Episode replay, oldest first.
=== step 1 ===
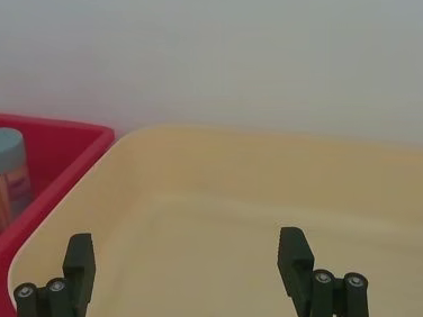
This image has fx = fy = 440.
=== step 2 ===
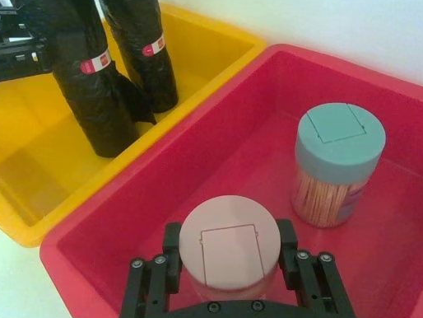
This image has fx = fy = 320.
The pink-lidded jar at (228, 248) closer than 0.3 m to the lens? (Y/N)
Y
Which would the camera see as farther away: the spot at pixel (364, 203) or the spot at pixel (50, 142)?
Out of the spot at pixel (364, 203) and the spot at pixel (50, 142), the one further from the camera is the spot at pixel (50, 142).
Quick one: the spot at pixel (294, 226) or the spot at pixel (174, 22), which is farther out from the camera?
Comparing the spot at pixel (294, 226) and the spot at pixel (174, 22), the more distant object is the spot at pixel (174, 22).
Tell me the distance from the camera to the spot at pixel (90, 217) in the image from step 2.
The distance between the lens and the spot at pixel (90, 217) in the image from step 2 is 0.190 m.
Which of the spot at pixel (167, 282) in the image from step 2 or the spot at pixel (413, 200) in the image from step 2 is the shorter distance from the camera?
When the spot at pixel (167, 282) in the image from step 2 and the spot at pixel (413, 200) in the image from step 2 are compared by distance to the camera, the closer is the spot at pixel (167, 282) in the image from step 2.
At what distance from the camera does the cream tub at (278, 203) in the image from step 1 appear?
Relative to the camera, the cream tub at (278, 203) in the image from step 1 sits at a depth of 0.401 m.
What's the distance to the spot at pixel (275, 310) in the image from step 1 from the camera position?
The range from the camera to the spot at pixel (275, 310) in the image from step 1 is 0.306 m.
